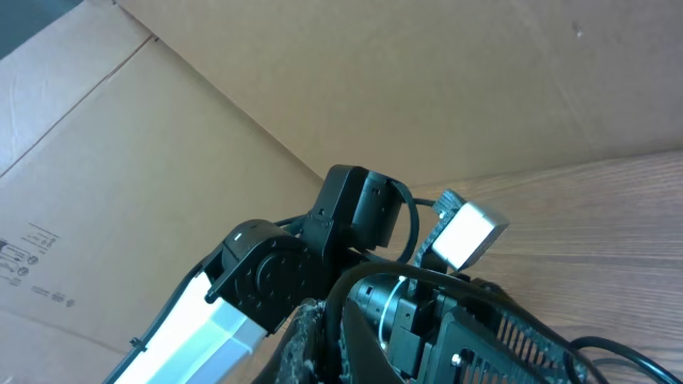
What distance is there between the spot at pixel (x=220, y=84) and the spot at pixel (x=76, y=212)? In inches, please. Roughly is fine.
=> 17
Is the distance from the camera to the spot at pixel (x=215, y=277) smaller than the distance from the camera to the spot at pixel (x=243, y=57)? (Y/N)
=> Y.
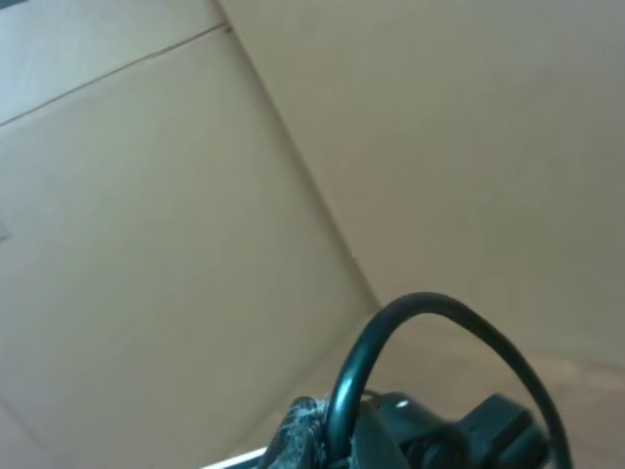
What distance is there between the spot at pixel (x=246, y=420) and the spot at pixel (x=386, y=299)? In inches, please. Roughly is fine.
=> 14
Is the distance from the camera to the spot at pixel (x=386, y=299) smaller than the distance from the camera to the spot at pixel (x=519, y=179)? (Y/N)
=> N.
